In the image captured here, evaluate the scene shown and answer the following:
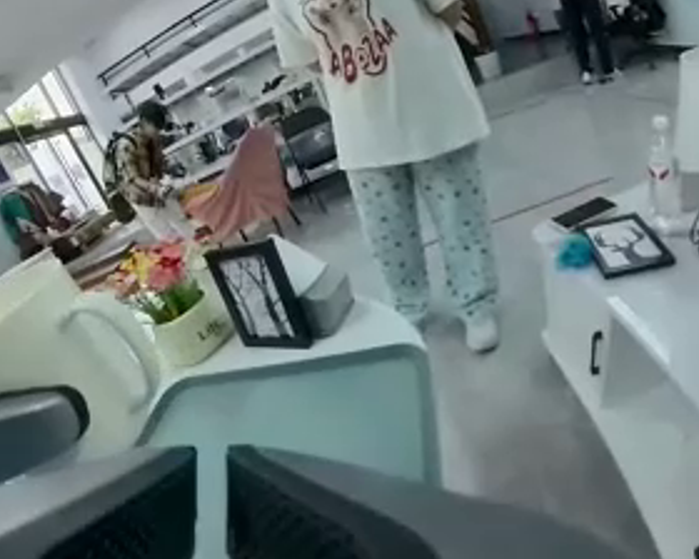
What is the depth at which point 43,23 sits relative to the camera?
7.671 ft

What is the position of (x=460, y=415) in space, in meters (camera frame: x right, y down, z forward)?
(0.329, 0.382, 1.105)

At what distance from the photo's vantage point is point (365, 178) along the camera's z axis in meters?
1.109

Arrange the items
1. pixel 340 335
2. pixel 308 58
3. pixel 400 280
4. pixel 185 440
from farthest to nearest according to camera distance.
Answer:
pixel 400 280, pixel 308 58, pixel 340 335, pixel 185 440

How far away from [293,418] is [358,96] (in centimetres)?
83.2

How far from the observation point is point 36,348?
105 mm

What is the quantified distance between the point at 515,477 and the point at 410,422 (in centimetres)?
74.2

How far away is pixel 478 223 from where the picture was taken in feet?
3.809

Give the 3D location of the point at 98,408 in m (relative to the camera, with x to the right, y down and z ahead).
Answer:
(-0.096, 0.054, 0.123)

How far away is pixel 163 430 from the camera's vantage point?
0.408m

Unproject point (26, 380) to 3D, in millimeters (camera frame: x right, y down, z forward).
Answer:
(-115, 41, 102)

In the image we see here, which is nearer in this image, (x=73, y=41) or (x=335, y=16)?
(x=335, y=16)

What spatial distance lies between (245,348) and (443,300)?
117.3 centimetres

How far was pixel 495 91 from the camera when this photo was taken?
3.587 meters

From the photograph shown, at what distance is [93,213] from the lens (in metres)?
4.357

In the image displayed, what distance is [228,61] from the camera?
3.059m

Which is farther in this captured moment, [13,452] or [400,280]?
[400,280]

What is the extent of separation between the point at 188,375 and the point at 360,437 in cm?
29.1

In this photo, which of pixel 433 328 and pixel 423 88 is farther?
pixel 433 328

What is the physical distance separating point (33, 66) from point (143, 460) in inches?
200.40

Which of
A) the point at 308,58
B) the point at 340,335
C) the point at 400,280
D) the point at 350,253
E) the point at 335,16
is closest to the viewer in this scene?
the point at 340,335

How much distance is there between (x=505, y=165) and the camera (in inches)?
99.91

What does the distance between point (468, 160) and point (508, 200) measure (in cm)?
123.0
